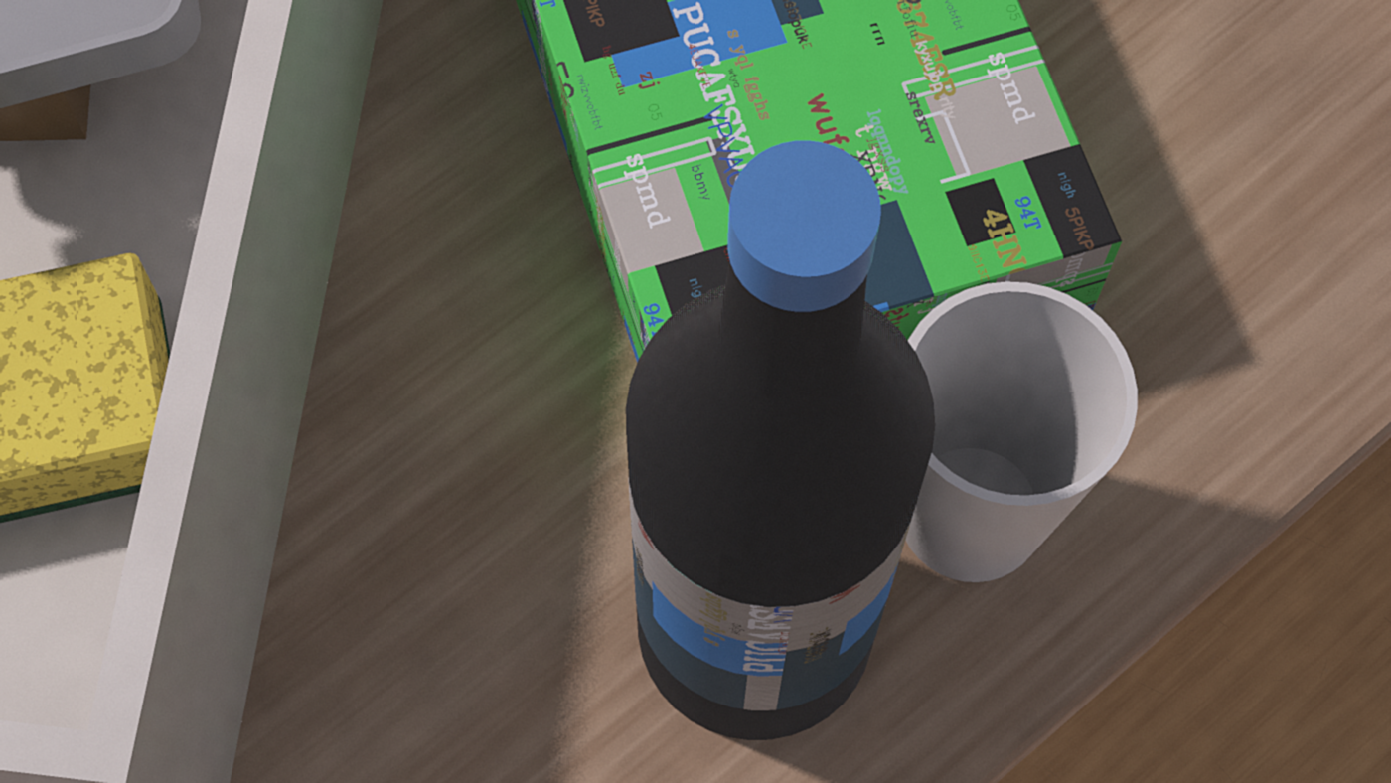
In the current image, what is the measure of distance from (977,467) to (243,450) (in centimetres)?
23.7

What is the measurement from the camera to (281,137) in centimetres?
67.8

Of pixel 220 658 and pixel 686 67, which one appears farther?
pixel 686 67

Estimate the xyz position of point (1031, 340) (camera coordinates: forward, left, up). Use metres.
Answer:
(0.675, -0.101, 0.015)

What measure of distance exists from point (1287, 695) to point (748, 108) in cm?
89.3

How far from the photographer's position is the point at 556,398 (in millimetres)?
754

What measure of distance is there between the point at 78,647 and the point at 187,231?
0.148 m

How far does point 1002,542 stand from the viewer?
0.674 metres

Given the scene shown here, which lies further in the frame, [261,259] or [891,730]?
[891,730]

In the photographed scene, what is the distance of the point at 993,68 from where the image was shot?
2.414 ft

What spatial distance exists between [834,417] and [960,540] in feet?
0.606

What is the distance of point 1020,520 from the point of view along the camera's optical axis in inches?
25.44

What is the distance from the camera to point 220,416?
64.1cm

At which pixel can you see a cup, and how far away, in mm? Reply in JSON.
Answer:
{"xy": [1014, 423], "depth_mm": 722}

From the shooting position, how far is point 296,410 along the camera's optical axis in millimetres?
743

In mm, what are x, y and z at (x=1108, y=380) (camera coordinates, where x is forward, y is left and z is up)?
(655, -120, 3)

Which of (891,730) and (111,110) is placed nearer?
(891,730)

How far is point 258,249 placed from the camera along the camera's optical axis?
665 mm
